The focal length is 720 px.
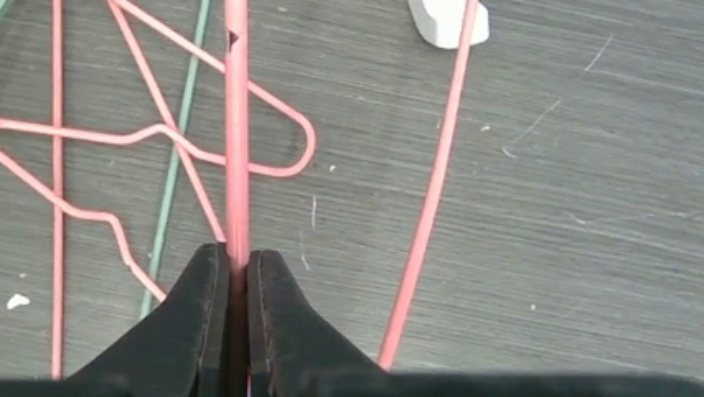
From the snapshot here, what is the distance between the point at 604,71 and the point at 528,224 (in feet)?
0.33

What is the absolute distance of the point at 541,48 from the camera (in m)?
0.41

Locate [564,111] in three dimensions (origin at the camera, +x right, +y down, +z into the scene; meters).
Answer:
(0.113, -0.048, 0.405)

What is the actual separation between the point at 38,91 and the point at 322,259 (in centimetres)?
16.9

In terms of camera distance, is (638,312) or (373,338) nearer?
(373,338)

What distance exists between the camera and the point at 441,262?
376 mm

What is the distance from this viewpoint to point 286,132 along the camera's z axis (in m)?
0.37

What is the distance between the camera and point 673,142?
41.5 cm

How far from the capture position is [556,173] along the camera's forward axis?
39.8cm

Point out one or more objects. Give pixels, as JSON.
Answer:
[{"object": "pink hanger", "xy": [233, 22]}]

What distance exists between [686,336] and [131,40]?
326mm

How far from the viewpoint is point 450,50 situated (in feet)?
1.31

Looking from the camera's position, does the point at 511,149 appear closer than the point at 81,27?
No

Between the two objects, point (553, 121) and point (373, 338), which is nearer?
point (373, 338)

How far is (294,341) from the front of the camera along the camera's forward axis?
9.2cm

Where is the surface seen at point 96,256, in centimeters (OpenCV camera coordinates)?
(-12.6, 2.9, 34.0)

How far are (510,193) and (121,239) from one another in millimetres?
203

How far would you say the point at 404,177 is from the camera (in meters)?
0.38
